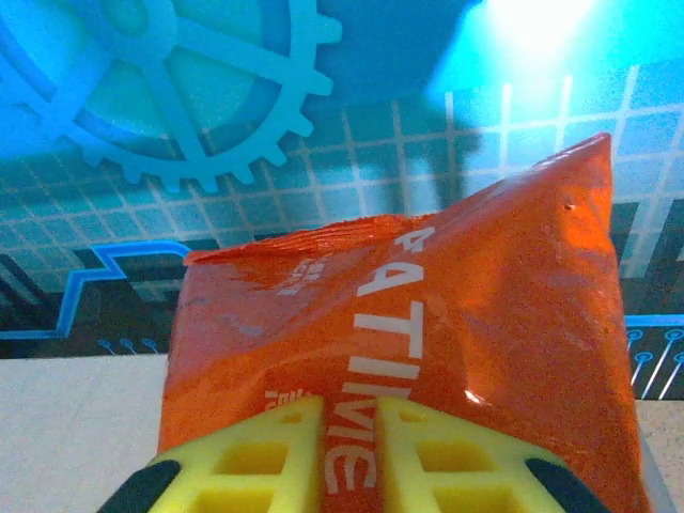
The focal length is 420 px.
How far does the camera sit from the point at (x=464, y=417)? 9.3 cm
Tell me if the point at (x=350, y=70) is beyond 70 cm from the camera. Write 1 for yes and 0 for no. 0
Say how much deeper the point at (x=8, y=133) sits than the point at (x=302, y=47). 7.8 cm
